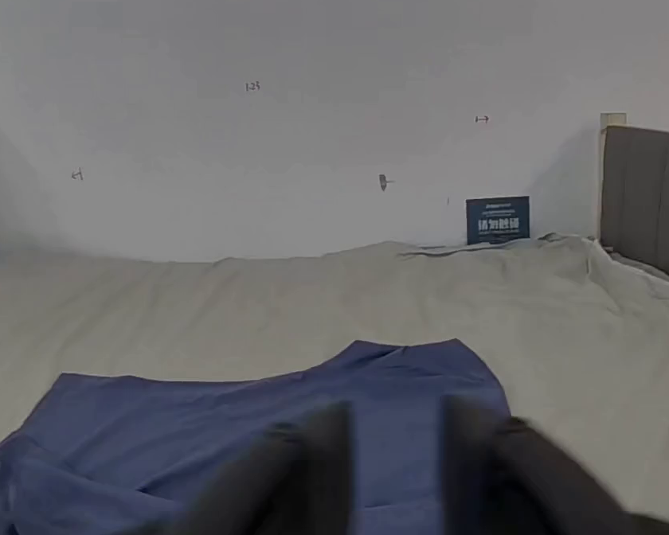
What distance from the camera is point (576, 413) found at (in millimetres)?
468

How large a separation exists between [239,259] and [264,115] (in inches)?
15.55

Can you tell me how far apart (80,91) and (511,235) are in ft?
4.523

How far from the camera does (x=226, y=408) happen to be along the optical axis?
0.581 m

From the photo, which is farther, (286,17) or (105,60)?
(105,60)

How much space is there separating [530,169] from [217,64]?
90.5 centimetres

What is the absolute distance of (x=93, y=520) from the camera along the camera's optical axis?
39.1 centimetres

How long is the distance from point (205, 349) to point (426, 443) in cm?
42.1

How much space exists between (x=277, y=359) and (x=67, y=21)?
4.185 feet

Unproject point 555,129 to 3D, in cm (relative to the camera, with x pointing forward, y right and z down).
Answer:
(106.1, 58.3, -36.0)

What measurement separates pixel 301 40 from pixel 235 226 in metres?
0.547

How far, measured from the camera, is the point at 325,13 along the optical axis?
3.459ft

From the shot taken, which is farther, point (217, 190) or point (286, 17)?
point (217, 190)

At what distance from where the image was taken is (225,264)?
1184mm

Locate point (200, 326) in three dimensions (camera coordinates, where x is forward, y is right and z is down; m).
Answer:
(0.830, -0.252, 0.114)

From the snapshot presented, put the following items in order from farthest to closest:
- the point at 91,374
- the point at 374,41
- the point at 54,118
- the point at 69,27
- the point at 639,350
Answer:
1. the point at 54,118
2. the point at 69,27
3. the point at 374,41
4. the point at 91,374
5. the point at 639,350

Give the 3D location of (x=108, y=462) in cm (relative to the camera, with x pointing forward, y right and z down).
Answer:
(48.6, -27.8, 24.0)

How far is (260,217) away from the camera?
1.263 metres

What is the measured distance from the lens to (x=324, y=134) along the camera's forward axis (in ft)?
3.811

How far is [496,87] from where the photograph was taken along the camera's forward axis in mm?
1053

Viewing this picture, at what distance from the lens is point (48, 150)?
1.310 meters

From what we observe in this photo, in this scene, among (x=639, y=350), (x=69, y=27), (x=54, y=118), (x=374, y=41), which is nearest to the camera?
(x=639, y=350)
